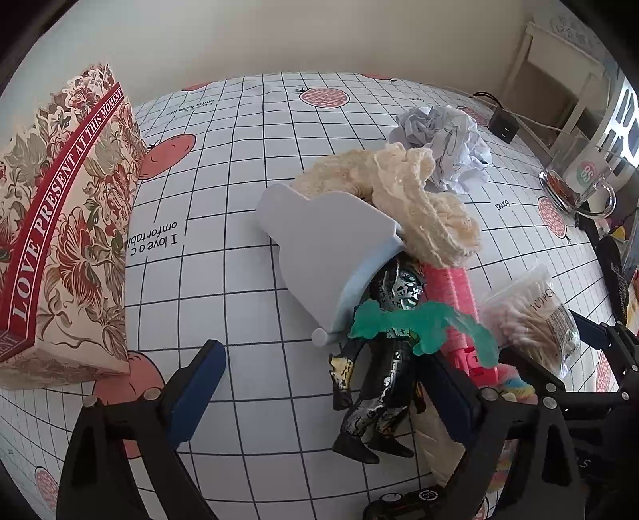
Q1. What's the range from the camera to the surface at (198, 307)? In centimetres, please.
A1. 12.6

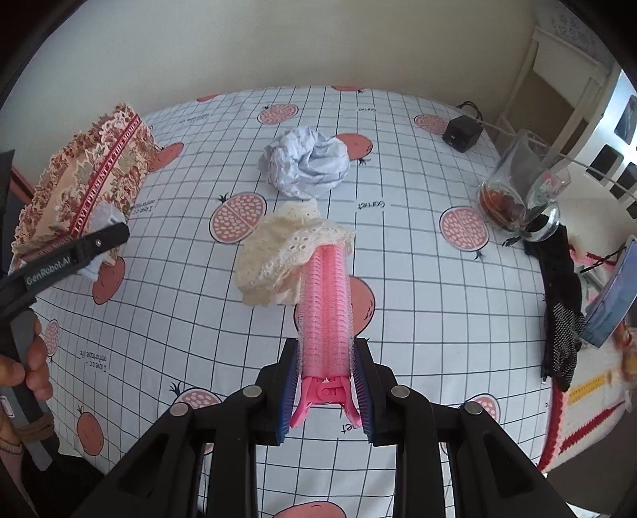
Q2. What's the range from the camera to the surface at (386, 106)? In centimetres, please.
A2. 33.5

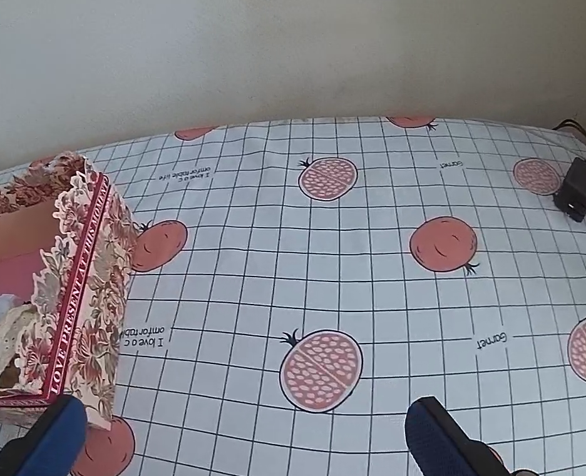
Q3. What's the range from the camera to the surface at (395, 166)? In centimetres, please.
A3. 42.4

